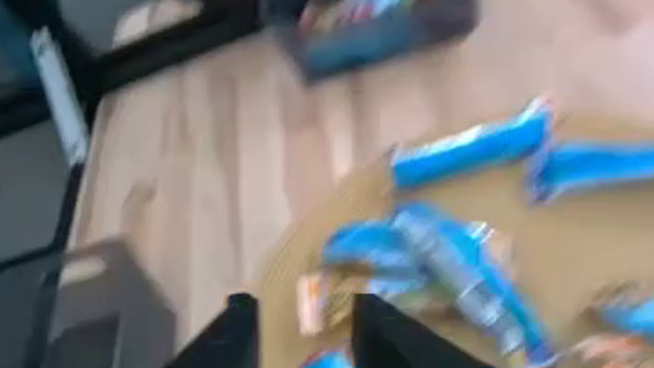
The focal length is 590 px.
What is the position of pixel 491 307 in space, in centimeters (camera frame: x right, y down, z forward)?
(9.2, 7.0, 34.0)

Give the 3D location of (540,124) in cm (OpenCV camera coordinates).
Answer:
(14.6, -4.1, 43.1)

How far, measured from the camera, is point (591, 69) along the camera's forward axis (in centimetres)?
48.5

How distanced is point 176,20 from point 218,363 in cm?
71.5

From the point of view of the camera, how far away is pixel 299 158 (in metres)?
0.527

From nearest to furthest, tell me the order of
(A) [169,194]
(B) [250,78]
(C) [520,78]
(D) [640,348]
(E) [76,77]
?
(D) [640,348] < (C) [520,78] < (A) [169,194] < (B) [250,78] < (E) [76,77]

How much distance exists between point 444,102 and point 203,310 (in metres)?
0.263

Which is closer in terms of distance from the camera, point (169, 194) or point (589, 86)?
point (589, 86)

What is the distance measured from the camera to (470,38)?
55.6 cm

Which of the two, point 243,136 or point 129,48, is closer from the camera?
point 243,136

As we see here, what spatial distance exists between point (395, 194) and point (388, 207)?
1.2 cm

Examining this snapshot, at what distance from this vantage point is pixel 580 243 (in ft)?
1.266

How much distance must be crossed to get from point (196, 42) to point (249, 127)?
0.584 feet

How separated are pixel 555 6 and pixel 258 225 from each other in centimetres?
32.1

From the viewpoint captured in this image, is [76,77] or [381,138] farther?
[76,77]

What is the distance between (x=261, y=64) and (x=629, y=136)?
36.4 cm

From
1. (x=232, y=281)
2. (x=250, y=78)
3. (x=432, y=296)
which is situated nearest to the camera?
(x=432, y=296)

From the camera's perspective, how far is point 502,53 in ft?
1.740

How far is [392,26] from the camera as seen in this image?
551 millimetres

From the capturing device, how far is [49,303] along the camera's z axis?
45.8 centimetres

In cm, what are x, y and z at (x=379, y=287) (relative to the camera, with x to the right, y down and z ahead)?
(3.3, 6.7, 38.3)

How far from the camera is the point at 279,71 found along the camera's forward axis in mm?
624

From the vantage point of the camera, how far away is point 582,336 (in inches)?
13.65
